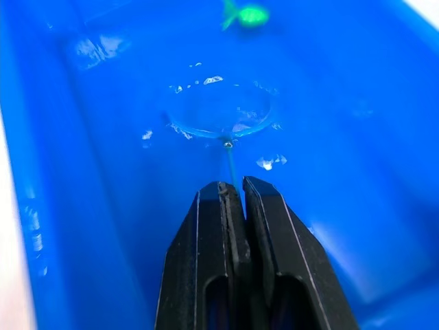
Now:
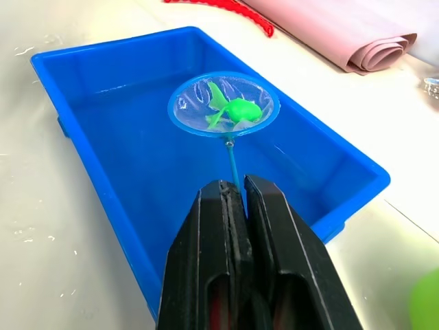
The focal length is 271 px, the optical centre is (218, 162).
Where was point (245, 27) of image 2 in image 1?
out of view
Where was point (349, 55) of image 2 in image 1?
out of view
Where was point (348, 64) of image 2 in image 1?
out of view
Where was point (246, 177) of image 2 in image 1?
on the gripper
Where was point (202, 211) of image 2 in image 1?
on the gripper
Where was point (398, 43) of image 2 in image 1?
out of view
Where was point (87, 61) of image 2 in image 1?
out of view
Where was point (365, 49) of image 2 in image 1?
out of view
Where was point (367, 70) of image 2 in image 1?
out of view
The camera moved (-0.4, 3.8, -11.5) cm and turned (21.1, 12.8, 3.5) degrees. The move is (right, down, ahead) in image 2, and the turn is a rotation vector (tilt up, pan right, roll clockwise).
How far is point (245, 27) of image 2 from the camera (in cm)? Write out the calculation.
Match in image 1: out of view, so can't triangulate
Depth by eye ≈ 56.7 cm
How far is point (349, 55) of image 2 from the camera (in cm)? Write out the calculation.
Match in image 1: out of view, so can't triangulate
Depth by eye ≈ 48.0 cm
